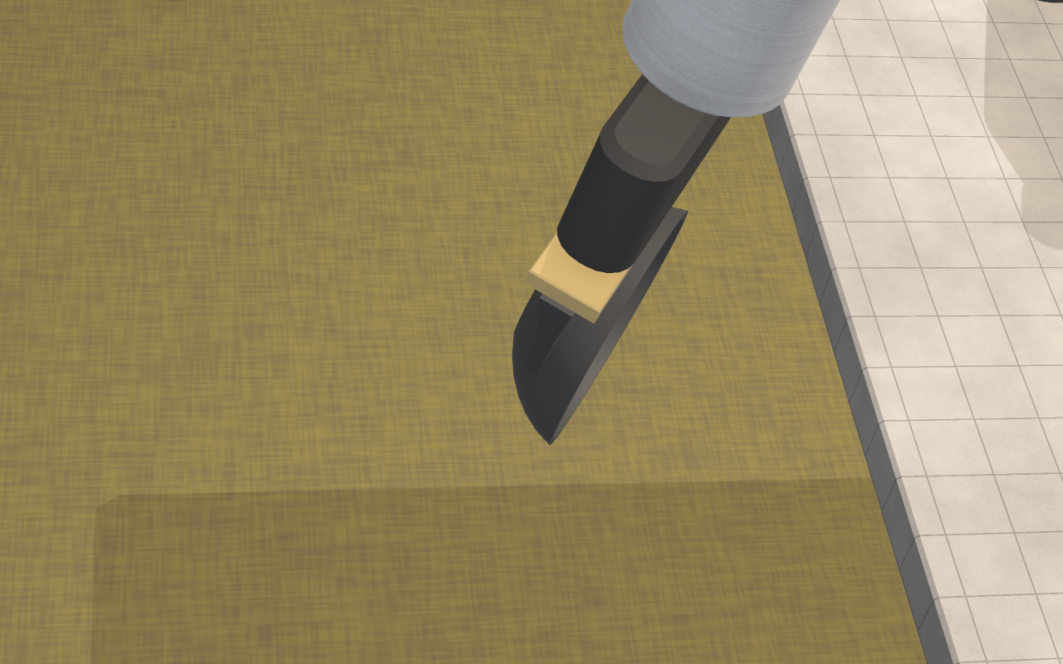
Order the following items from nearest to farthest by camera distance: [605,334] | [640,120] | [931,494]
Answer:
[640,120] < [605,334] < [931,494]

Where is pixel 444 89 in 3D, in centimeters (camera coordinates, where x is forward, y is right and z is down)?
(236.8, -11.0, -30.7)

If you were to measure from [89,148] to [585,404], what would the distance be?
0.674 m

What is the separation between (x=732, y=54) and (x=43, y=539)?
147.3 centimetres

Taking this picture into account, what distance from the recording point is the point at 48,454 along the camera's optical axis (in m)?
1.917

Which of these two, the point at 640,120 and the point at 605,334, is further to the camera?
the point at 605,334

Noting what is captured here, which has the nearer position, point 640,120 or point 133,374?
point 640,120

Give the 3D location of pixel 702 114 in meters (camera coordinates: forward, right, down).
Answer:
(0.525, 0.048, -0.061)

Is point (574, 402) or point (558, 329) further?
point (574, 402)

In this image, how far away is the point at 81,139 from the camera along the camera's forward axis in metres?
2.225

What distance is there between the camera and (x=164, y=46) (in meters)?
2.353

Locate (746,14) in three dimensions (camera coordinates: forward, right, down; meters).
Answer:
(0.495, 0.057, -0.084)

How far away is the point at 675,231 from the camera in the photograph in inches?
25.24

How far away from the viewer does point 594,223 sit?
0.523 metres

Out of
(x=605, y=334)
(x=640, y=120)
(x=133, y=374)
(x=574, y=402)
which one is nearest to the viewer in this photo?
(x=640, y=120)

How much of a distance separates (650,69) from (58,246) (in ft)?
5.525

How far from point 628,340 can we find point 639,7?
1.608 metres

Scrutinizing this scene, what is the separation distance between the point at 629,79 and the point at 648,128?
1934 millimetres

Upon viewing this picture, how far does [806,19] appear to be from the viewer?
0.500 m

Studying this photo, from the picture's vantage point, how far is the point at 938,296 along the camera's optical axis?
95.6 centimetres

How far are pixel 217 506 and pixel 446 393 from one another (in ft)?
0.941

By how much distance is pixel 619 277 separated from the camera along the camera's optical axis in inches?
21.29

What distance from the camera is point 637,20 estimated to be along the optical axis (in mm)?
522
